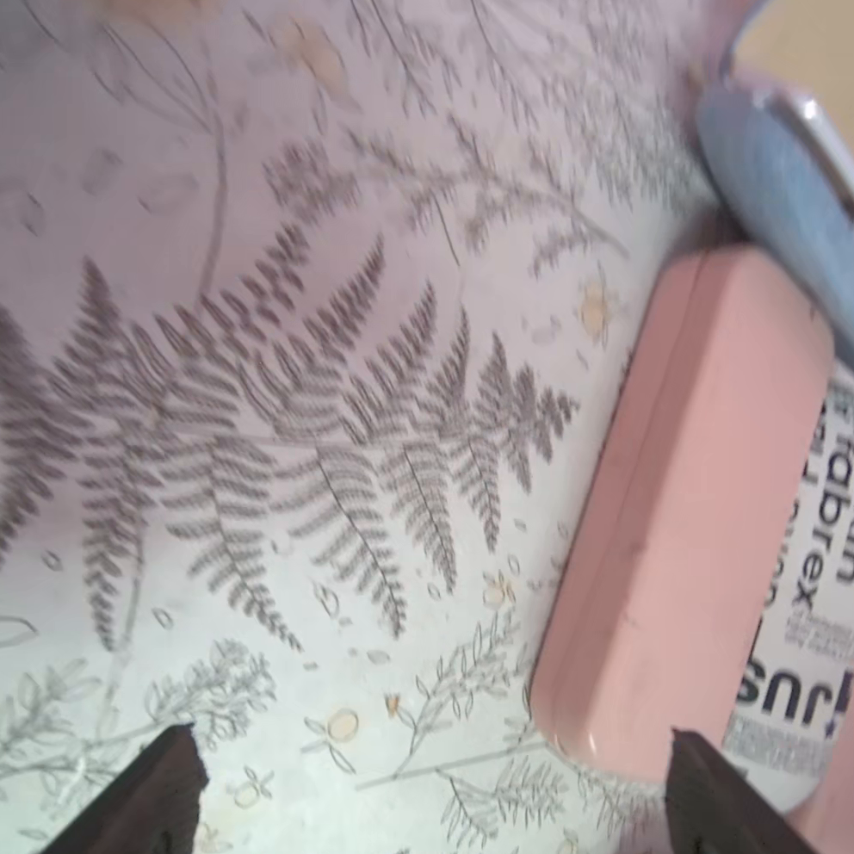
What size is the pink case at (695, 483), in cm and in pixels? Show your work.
Physical size ≈ 15.5 cm
Edges: (609, 770), (764, 254)
Size in the image = √((764 − 609)² + (770 − 254)²) = 539 px
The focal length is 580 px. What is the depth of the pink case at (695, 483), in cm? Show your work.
Distance from the camera = focal length × physical size / size in the image = 580 × 15.5 / 539 = 16.7 cm
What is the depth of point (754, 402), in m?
0.188
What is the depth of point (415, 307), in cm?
15.8
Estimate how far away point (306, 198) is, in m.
0.140
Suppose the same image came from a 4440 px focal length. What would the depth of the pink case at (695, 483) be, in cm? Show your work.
Distance from the camera = focal length × physical size / size in the image = 4440 × 15.5 / 539 = 127.7 cm
